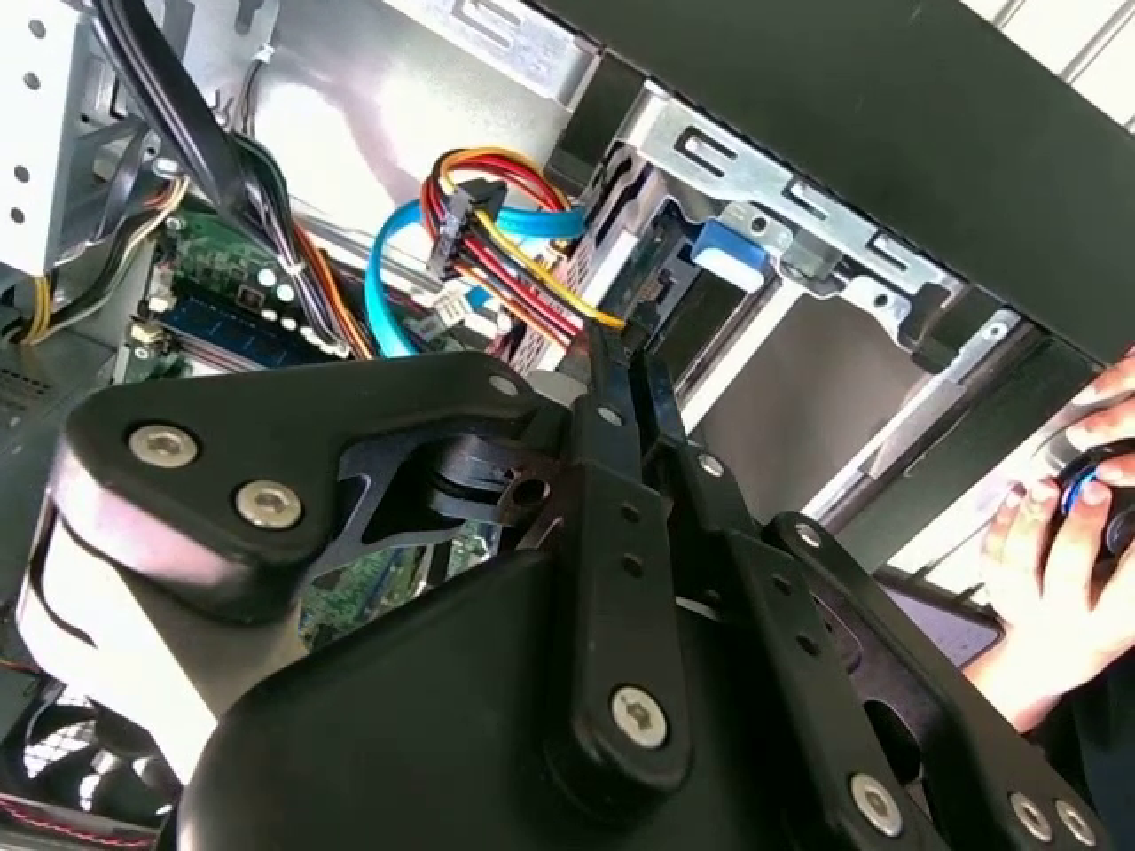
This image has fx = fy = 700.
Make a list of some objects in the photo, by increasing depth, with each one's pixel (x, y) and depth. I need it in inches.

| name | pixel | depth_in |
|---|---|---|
| open metal computer case | [878, 247] | 5.7 |
| blue flat cable | [559, 226] | 8.1 |
| black cable bundle | [243, 183] | 8.1 |
| green circuit board | [206, 252] | 12.1 |
| black cable bundle | [112, 268] | 12.2 |
| green circuit board | [339, 603] | 17.2 |

